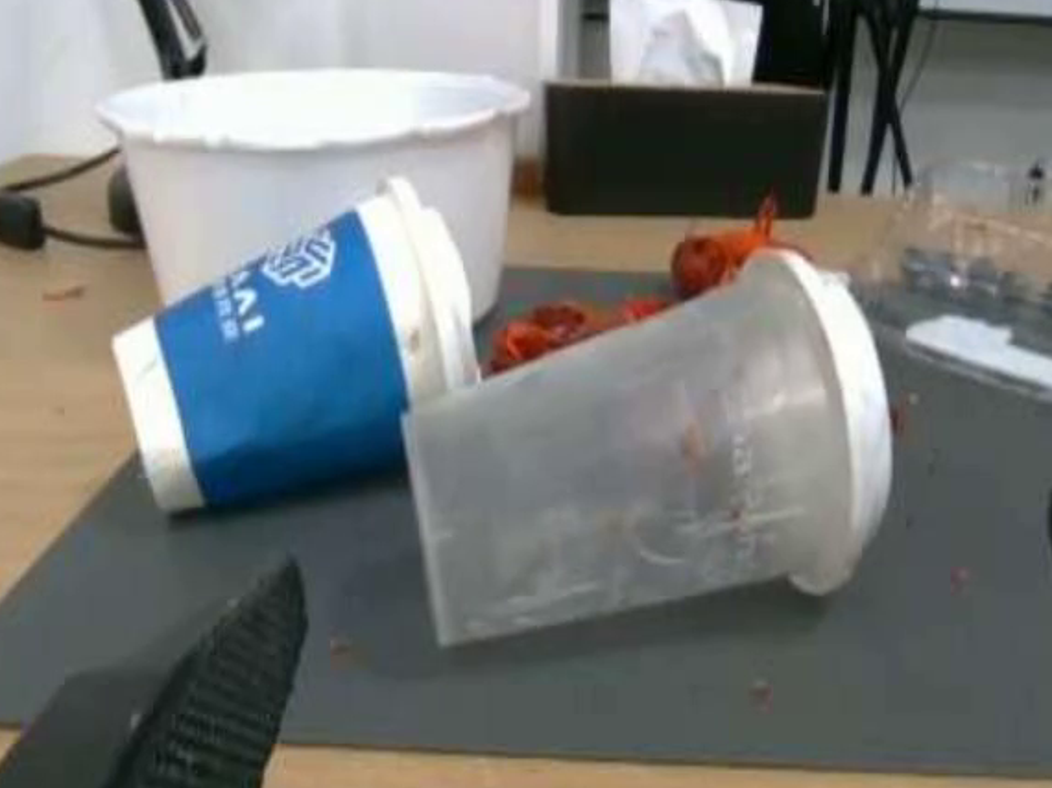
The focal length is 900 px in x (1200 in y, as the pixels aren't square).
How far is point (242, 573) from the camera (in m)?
0.323
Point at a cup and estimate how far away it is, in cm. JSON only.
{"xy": [698, 451], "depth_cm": 27.1}
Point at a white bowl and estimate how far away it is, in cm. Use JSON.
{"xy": [242, 161], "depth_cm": 40.8}
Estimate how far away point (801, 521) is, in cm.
28.1
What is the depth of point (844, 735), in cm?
26.5
